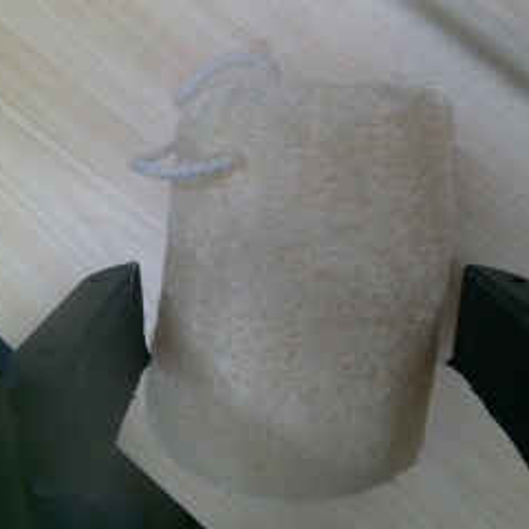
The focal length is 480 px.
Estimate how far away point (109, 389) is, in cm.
7.8
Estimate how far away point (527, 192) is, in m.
0.122
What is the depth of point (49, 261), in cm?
18.1
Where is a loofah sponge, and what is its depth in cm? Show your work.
Location: (303, 298)
Endpoints: (292, 82), (292, 499)
Span in pixels = 499 - 82 = 417 px
True span ≈ 6.1 cm
Distance = focal length · true span / span in pixels = 480 · 6.1 / 417 = 7.0 cm
